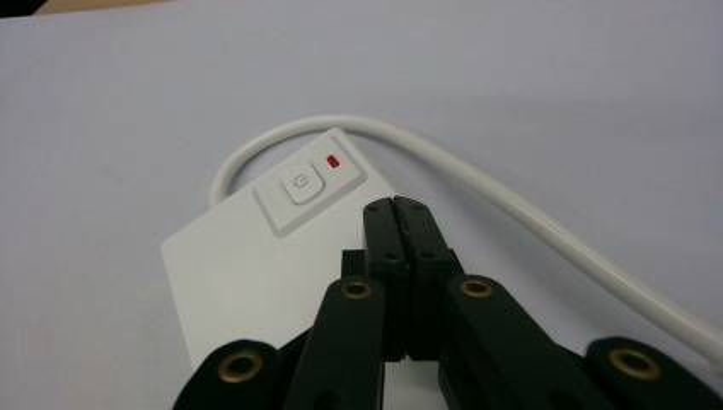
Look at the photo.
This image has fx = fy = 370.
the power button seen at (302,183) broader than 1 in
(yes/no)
no
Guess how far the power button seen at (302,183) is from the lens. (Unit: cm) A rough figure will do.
Looks like 14 cm.
